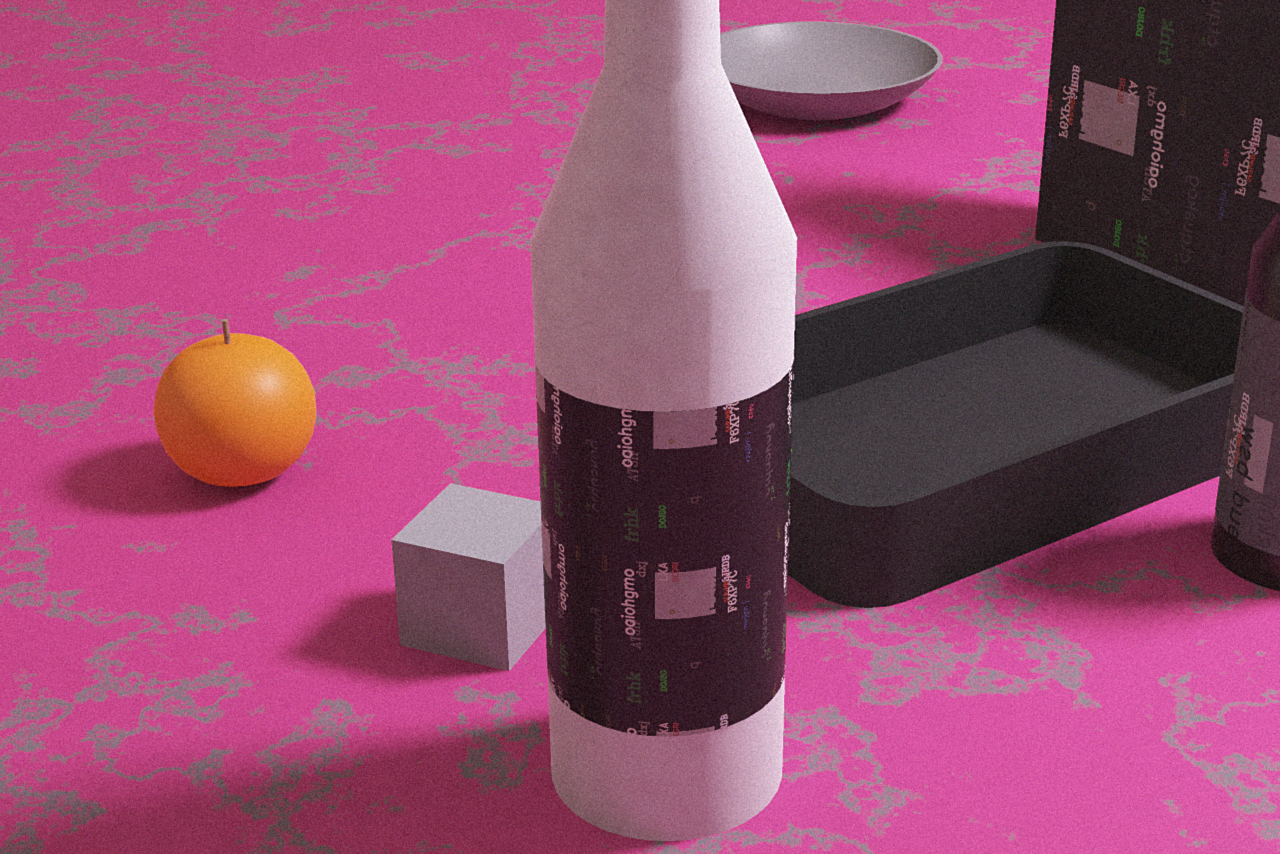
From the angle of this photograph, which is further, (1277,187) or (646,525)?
(1277,187)

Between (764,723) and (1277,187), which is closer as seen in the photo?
(764,723)

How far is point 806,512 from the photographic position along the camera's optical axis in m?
0.721

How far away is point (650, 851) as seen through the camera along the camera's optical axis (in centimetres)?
60.0

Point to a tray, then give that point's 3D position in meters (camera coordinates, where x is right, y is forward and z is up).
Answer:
[990, 398], at (0.157, 0.870, 0.013)

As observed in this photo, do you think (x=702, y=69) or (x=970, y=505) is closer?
(x=702, y=69)

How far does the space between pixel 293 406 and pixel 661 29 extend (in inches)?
12.96

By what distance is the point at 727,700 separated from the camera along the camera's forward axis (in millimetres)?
586

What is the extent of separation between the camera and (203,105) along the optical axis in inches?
50.09

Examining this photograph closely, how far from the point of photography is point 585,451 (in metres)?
0.550

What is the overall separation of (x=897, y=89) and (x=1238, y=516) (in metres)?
0.526

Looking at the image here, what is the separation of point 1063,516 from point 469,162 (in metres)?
0.525

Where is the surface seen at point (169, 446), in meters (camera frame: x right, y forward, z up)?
(-0.191, 0.788, -0.008)

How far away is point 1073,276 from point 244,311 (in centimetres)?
40.9

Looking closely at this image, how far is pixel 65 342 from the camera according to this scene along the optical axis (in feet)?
3.092

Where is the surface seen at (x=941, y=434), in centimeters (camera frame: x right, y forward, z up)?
(13.0, 83.9, -0.3)

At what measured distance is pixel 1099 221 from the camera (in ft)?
3.302

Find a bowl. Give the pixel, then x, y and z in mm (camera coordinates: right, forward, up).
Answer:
(824,68), at (124, 1305, 241)

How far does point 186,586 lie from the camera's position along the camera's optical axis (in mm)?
741
